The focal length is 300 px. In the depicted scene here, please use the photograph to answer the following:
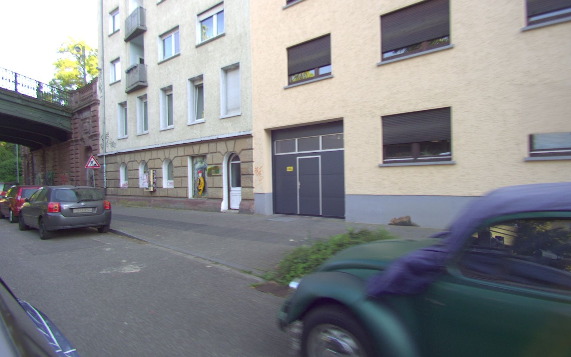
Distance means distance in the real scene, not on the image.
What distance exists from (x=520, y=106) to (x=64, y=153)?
2760cm

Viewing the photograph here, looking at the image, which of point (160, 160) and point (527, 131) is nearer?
point (527, 131)

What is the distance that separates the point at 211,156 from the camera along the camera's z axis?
1241cm

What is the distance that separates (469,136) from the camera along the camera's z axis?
699 centimetres

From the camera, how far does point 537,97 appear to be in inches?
248

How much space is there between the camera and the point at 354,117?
8.66 m

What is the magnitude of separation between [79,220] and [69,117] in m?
16.7

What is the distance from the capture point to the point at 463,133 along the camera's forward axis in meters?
7.04

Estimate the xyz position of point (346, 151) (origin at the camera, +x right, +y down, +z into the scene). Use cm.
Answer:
(206, -79, 938)

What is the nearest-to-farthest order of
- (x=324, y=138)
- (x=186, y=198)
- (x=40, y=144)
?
(x=324, y=138) < (x=186, y=198) < (x=40, y=144)

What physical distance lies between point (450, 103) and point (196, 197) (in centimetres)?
1050

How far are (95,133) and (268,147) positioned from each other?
1393 centimetres

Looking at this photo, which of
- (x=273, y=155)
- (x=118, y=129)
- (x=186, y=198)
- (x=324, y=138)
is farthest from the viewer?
(x=118, y=129)

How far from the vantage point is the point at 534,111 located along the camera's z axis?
251 inches

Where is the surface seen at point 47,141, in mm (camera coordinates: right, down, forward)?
(-21618, -3213, 27451)

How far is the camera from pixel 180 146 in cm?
1377

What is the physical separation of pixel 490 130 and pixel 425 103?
5.18ft

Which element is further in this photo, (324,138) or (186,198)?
(186,198)

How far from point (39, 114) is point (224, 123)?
48.6ft

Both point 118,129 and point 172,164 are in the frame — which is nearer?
point 172,164

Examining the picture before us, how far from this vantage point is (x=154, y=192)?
14.9 m

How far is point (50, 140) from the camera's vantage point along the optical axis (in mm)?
27617

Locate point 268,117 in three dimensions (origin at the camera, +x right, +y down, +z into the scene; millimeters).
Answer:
(-458, -2105, 10625)
